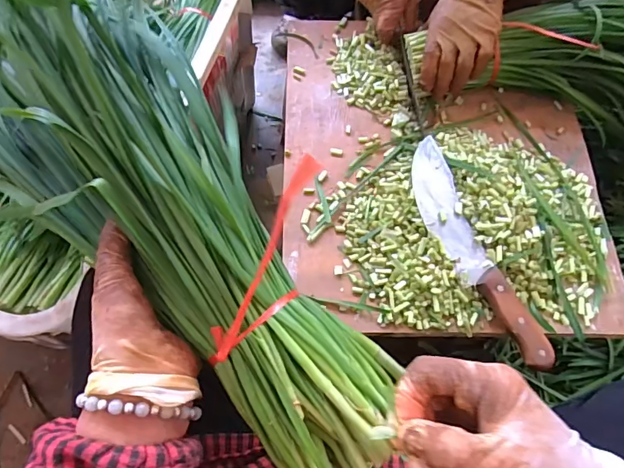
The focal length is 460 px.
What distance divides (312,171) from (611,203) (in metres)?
0.490

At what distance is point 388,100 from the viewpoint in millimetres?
659

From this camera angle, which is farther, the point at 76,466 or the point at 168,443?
the point at 168,443

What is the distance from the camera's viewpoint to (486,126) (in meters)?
0.653

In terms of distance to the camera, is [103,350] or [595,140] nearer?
[103,350]

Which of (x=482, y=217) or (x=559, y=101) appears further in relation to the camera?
(x=559, y=101)

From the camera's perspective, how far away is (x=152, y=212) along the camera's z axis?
28.1 centimetres

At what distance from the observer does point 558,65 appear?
0.620 meters

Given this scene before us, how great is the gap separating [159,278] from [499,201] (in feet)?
1.398

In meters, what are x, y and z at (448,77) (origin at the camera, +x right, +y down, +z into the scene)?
(0.184, -0.212, 0.624)

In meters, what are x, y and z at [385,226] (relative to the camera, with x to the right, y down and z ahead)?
(0.092, -0.009, 0.572)

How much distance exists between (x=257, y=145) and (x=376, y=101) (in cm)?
37.9

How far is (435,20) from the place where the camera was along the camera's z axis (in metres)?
0.615

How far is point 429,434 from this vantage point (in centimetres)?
24.2

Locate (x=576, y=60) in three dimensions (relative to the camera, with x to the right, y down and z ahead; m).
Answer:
(0.351, -0.230, 0.612)

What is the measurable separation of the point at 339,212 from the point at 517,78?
1.059 feet

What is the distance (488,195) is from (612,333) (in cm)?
21.2

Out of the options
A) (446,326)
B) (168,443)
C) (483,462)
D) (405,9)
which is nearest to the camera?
(483,462)

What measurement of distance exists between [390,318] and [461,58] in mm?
353

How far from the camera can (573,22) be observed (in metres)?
0.605

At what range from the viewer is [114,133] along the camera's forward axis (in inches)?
11.28

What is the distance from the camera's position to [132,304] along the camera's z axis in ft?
0.953

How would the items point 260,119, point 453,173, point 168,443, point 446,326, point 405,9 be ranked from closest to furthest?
1. point 168,443
2. point 446,326
3. point 453,173
4. point 405,9
5. point 260,119
